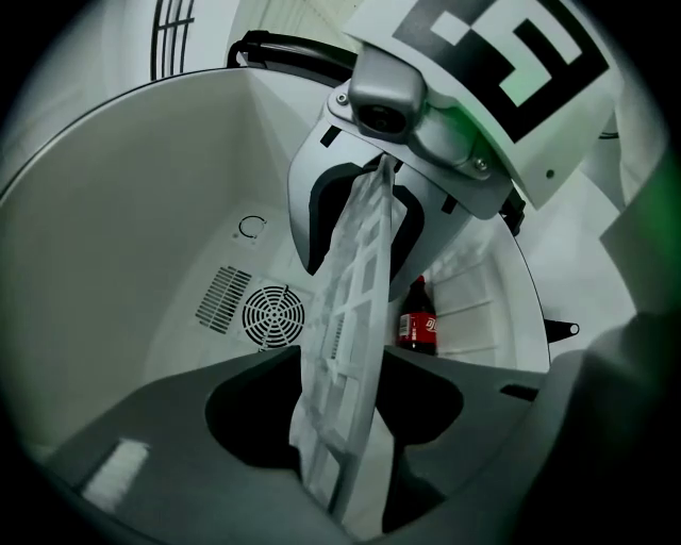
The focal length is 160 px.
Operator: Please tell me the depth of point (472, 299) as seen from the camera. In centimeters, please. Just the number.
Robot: 19.3
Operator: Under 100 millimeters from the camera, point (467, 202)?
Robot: yes
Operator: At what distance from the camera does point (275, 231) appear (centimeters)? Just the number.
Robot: 25.3
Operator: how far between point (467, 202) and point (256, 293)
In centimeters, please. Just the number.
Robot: 23.0
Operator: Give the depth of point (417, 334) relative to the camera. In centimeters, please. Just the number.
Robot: 21.2
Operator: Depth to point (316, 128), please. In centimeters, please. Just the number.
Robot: 7.1
